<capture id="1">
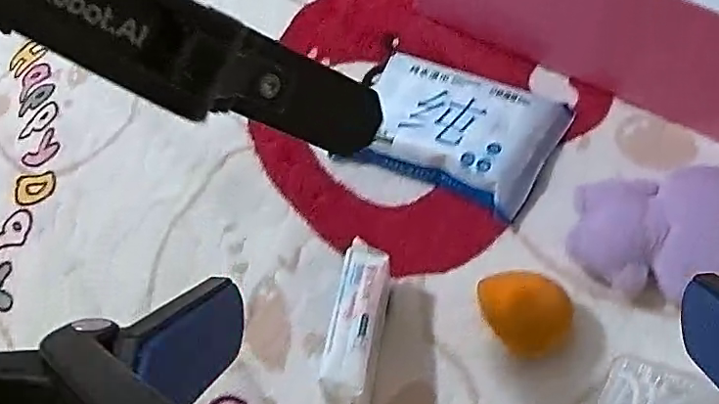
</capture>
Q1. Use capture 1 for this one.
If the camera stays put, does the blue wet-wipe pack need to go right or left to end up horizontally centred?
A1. left

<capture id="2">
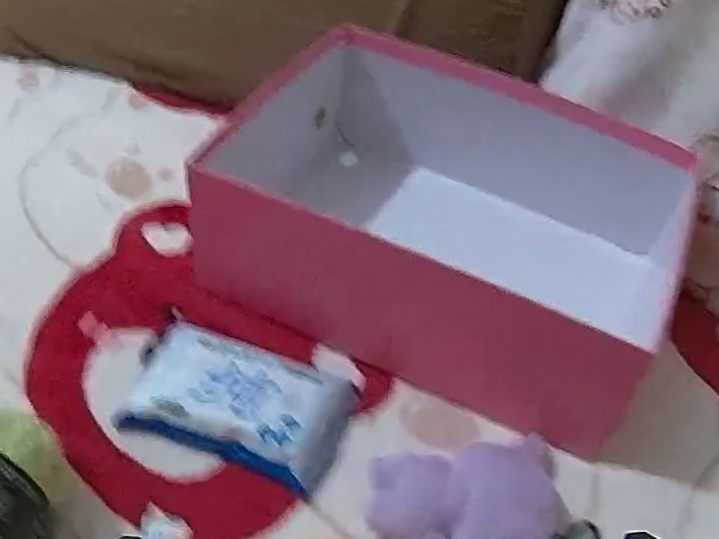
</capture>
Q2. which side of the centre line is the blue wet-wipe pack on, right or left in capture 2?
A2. left

